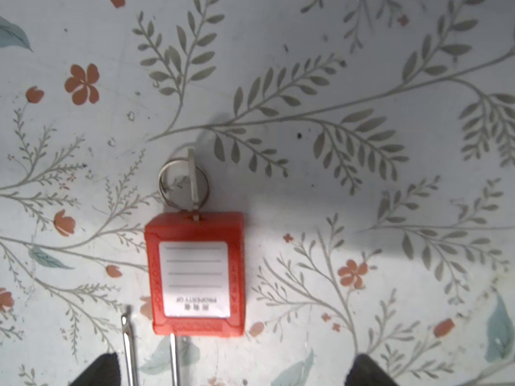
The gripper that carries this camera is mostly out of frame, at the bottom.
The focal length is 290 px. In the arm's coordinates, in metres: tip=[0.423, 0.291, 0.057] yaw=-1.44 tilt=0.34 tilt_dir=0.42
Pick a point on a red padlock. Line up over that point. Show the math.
Red padlock: at (195, 275)
Where the gripper would land: (237, 326)
Error right in the image ≈ -0.016 m
Error up in the image ≈ 0.020 m
Image right, in the arm's axes = (cos(yaw), sin(yaw)) = (cos(-1.44), sin(-1.44)) = (0.130, -0.991)
Image up, in the arm's axes = (-sin(yaw), cos(yaw)) = (0.991, 0.130)
Move = error right × image right + error up × image up = -0.016 × (0.130, -0.991) + 0.020 × (0.991, 0.130) = (0.018, 0.018) m
Goal = tip + move = (0.423, 0.291) + (0.018, 0.018) = (0.441, 0.309) m
Length of the move = √(0.018² + 0.018²) = 0.025 m
Lined up before the move (within 0.02 m)? 0.025 ≥ 0.02, so no
